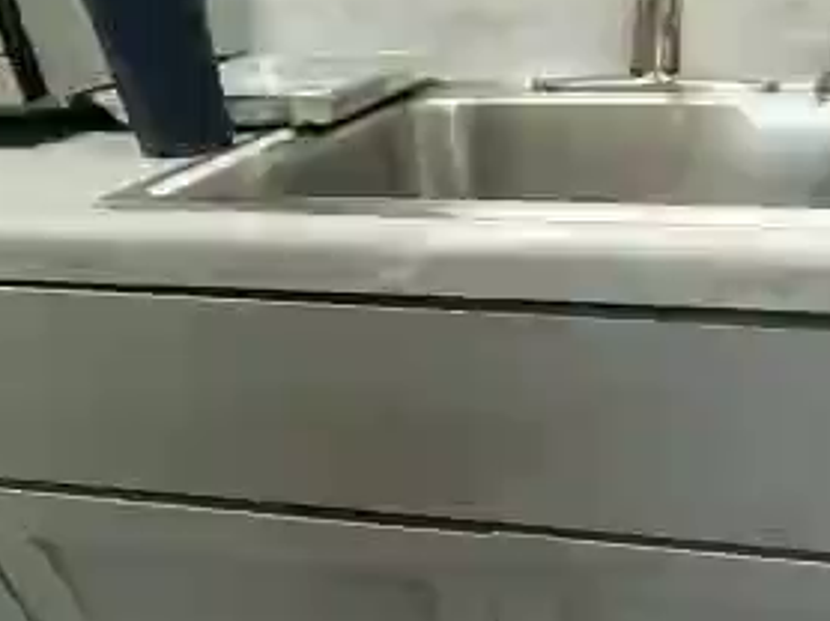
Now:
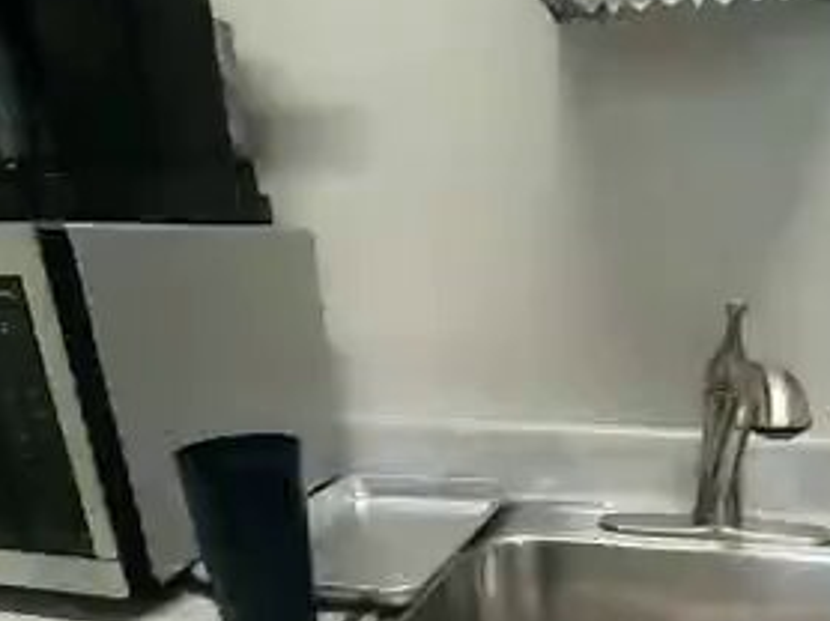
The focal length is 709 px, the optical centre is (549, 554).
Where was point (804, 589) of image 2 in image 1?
[748, 130]
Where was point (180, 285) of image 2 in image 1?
out of view
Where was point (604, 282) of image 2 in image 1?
out of view
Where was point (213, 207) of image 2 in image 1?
out of view
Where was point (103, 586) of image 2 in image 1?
out of view
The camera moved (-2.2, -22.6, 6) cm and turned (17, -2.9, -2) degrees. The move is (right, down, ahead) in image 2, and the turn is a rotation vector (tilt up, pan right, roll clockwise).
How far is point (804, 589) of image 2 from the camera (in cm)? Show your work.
Match in image 1: (748, 130)
Lens distortion: small
Without the rotation = (748, 130) rotated by (-17, 2.9, 2) degrees = (772, 382)
Disparity in y = 382 − 589 = -207 px
Pixels from centre = 382 − 554 = -172 px
Depth = (focal length × move down − pixels from centre × move ahead) ÷ disparity = (709 × (-22.6) − (-172) × 6) ÷ (-207) = (-16023.4 − (-1032)) ÷ (-207) = -14991.4 ÷ (-207) = 72.4 cm
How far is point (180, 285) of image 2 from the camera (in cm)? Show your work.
Match in image 1: out of view, so can't triangulate
Depth ≈ 61.6 cm
